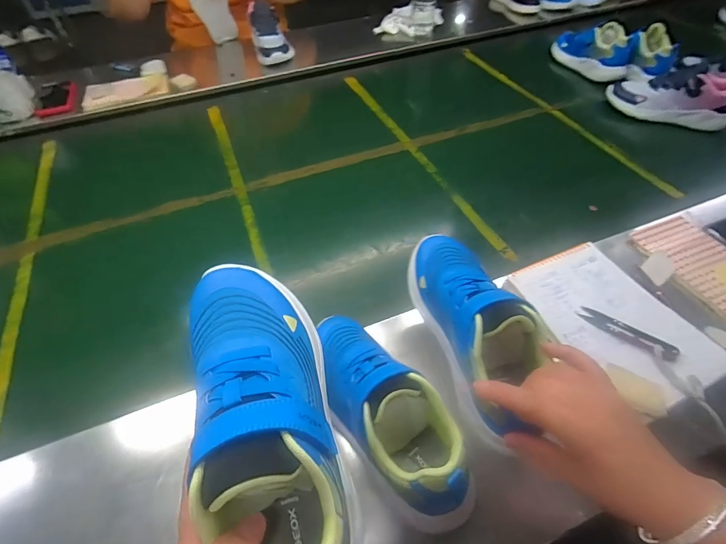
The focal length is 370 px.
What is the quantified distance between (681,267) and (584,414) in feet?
1.281

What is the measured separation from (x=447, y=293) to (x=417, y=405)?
0.356ft

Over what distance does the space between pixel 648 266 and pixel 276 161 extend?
91.7 centimetres

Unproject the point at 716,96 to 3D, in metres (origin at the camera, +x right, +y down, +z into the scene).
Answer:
(0.661, -0.329, 0.702)

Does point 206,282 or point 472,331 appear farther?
point 472,331

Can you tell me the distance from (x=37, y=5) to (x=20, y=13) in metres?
0.065

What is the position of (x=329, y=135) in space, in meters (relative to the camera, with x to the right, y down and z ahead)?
(-0.095, -0.389, 1.067)

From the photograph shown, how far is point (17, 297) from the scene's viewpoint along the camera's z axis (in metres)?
0.546

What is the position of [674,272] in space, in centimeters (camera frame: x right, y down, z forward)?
(41.4, 0.0, 49.9)

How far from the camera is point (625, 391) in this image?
0.391 m

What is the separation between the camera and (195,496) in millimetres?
188

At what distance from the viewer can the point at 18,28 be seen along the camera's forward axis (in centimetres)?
128.1

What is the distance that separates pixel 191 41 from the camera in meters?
1.105

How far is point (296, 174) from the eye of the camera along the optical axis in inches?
27.94

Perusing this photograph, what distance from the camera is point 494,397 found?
0.883ft

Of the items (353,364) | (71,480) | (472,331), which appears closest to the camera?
(472,331)

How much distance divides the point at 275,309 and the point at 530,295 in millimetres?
338

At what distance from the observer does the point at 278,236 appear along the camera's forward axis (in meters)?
0.755

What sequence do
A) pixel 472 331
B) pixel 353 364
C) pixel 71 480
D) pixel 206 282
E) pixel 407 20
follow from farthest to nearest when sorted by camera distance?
pixel 407 20, pixel 71 480, pixel 353 364, pixel 472 331, pixel 206 282

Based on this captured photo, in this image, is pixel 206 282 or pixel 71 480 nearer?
pixel 206 282

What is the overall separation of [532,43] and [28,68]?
1.789 meters

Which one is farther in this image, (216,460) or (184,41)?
(184,41)

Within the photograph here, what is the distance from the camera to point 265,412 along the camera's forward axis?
208 millimetres
